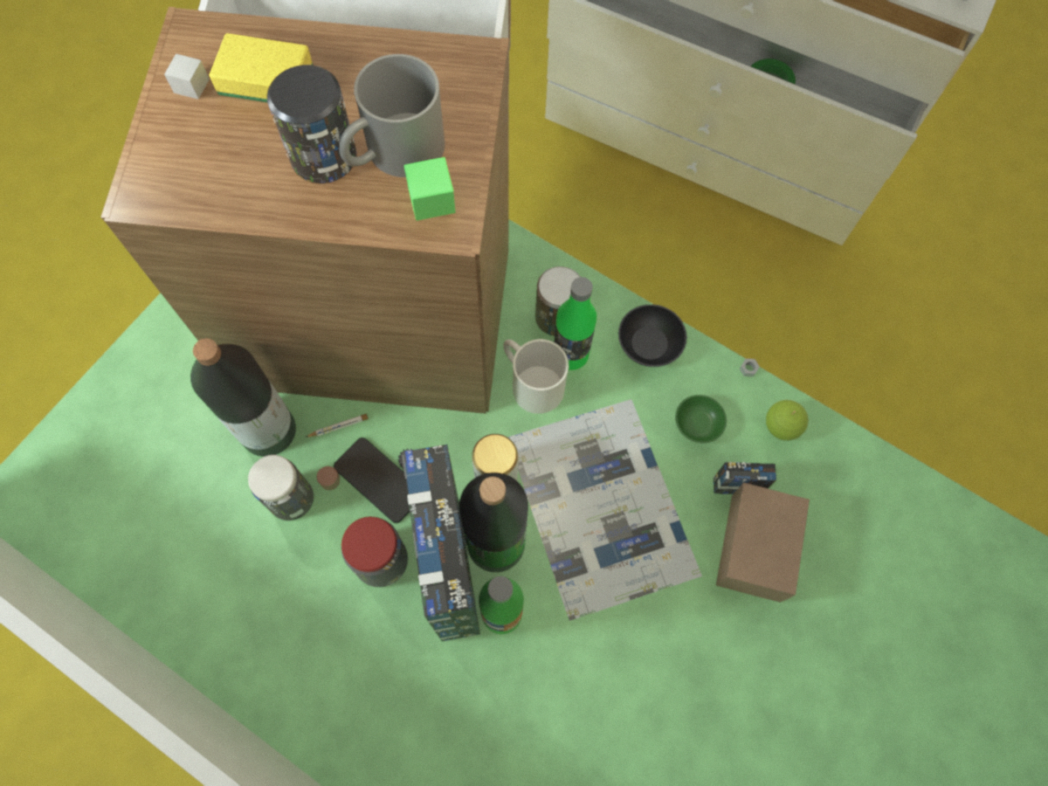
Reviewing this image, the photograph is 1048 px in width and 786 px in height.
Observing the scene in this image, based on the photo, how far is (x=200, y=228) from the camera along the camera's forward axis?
3.137ft

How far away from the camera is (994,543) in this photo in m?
1.346

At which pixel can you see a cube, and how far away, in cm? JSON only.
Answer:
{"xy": [187, 76], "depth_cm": 99.2}

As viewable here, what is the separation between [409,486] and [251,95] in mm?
486

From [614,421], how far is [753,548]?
11.56 inches

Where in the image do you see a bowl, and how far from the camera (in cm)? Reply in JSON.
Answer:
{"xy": [700, 418], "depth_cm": 140.8}

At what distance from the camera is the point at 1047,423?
2.269 metres

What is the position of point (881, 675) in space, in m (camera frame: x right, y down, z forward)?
(0.514, 0.406, 1.274)

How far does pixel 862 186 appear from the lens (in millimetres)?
2040

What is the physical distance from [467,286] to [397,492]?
0.455 meters

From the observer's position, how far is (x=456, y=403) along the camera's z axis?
4.527 feet

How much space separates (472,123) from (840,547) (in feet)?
2.727

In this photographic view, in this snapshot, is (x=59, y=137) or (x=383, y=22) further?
(x=59, y=137)

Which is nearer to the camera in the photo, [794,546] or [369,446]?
[794,546]

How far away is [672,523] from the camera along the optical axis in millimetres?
1349

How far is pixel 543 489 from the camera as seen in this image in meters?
1.365

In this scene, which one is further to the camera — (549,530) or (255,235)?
(549,530)

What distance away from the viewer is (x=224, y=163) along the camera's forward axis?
987 millimetres

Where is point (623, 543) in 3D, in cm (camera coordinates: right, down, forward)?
(15.1, 22.7, 133.7)
